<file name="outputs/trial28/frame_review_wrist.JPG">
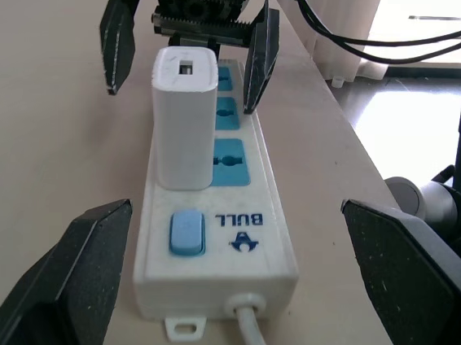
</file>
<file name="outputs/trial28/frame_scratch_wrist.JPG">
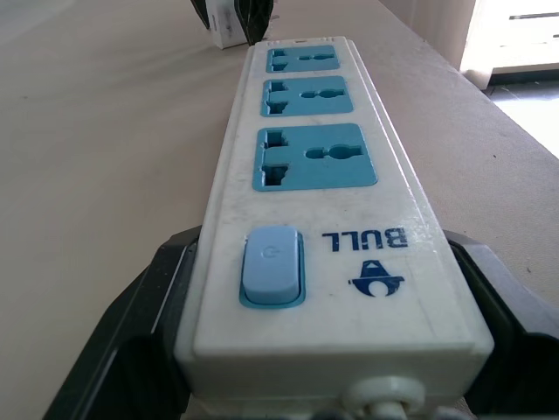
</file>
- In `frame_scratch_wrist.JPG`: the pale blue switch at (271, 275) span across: 1.0 cm
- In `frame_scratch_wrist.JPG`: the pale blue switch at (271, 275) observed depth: 6.3 cm
